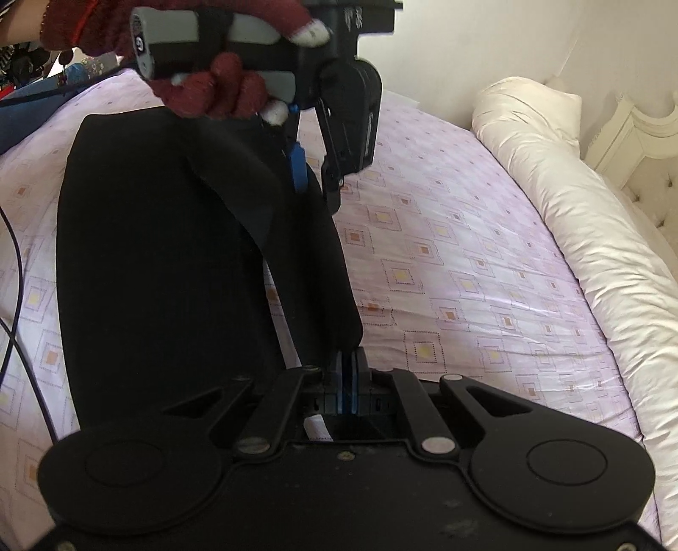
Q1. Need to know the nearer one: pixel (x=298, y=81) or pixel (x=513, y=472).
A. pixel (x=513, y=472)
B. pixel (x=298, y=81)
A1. A

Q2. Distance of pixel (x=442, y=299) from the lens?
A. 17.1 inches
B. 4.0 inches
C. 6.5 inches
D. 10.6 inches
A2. D

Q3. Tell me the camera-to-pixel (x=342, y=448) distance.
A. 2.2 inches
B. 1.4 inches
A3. A

